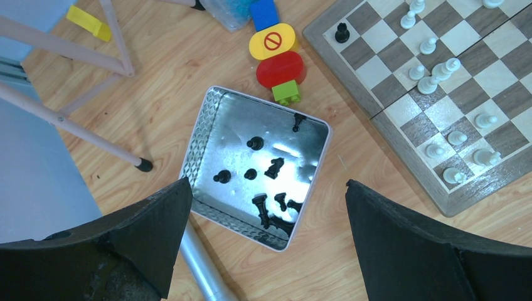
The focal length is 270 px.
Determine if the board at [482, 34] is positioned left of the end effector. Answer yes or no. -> No.
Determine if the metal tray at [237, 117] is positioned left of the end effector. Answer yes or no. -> Yes.
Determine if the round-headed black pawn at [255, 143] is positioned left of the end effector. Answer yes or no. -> Yes.
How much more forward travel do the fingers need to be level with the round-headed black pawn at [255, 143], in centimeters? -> 17 centimeters from the fingertips.
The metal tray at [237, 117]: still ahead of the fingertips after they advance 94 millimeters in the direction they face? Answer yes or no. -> Yes.
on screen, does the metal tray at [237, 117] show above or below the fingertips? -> In the frame, the metal tray at [237, 117] is above the fingertips.
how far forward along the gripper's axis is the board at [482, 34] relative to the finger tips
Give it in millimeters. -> Estimated 206 millimeters.
